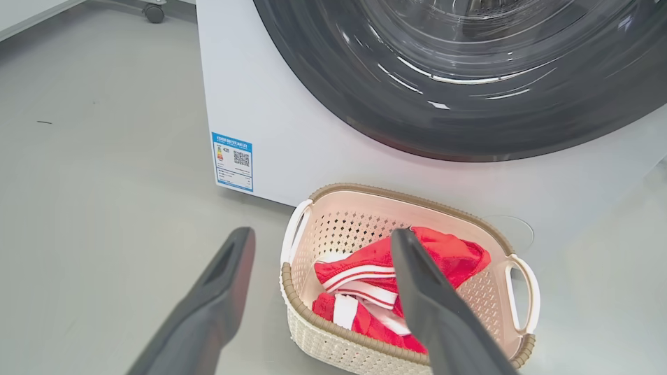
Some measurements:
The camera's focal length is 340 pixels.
distance camera pixel (650,122)
Report lengths in cm.
=> about 36.9 centimetres
Distance of pixel (542,212) from the lens (cm)?
=> about 47.8 centimetres
Estimate the distance that separates pixel (349,213) and pixel (33,137). Report lengths in cm.
=> about 63.2 centimetres
